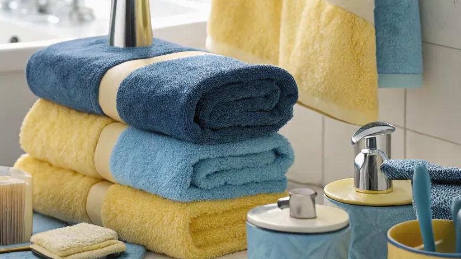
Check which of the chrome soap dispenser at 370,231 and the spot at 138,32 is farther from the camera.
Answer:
The spot at 138,32.
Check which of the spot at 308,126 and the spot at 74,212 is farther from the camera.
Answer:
The spot at 308,126.
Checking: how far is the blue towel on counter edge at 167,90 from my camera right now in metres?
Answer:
Approx. 1.60 m.
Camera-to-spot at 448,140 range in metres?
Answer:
Approx. 1.82 m.
